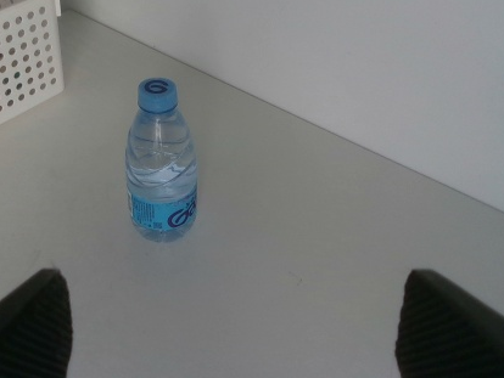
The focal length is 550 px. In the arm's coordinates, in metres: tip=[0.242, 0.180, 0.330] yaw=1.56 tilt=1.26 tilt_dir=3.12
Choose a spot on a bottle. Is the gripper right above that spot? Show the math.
Bottle: at (162, 171)
Going straight down, the gripper lands: below the picture
Offset right in the picture ~ -0.039 m
Offset up in the picture ~ 0.291 m
Picture right, in the arm's axes = (cos(yaw), sin(yaw)) = (cos(1.56), sin(1.56)) = (0.011, 1.000)
Picture up, in the arm's axes = (-sin(yaw), cos(yaw)) = (-1.000, 0.011)
Move = offset right * picture right + offset up * picture up = -0.039 * (0.011, 1.000) + 0.291 * (-1.000, 0.011) = (-0.291, -0.036) m
Target = tip + move = (0.242, 0.180) + (-0.291, -0.036) = (-0.049, 0.144) m
Distance to move = sqrt((-0.291)**2 + (-0.036)**2) = 0.293 m
Lined up (within 0.02 m)? 0.293 >= 0.02, so no
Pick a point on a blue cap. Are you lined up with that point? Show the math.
Blue cap: at (156, 88)
Going straight down, the gripper lands: below the picture
Offset right in the picture ~ -0.045 m
Offset up in the picture ~ 0.318 m
Picture right, in the arm's axes = (cos(yaw), sin(yaw)) = (cos(1.56), sin(1.56)) = (0.011, 1.000)
Picture up, in the arm's axes = (-sin(yaw), cos(yaw)) = (-1.000, 0.011)
Move = offset right * picture right + offset up * picture up = -0.045 * (0.011, 1.000) + 0.318 * (-1.000, 0.011) = (-0.318, -0.042) m
Target = tip + move = (0.242, 0.180) + (-0.318, -0.042) = (-0.076, 0.138) m
Distance to move = sqrt((-0.318)**2 + (-0.042)**2) = 0.321 m
Lined up (within 0.02 m)? 0.321 >= 0.02, so no
